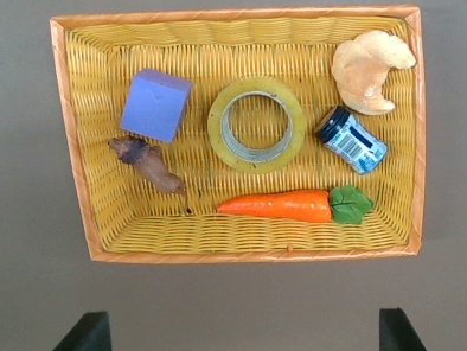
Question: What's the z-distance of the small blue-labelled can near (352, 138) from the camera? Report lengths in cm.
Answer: 52.6 cm

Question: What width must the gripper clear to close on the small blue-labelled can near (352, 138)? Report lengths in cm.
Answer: 4.1 cm

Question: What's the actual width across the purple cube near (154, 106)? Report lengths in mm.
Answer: 62 mm

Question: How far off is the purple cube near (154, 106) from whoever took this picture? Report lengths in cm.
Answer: 50.0 cm

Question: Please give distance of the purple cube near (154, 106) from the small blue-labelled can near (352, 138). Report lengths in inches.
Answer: 8.8 in

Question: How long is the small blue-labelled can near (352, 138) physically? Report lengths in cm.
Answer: 7.9 cm

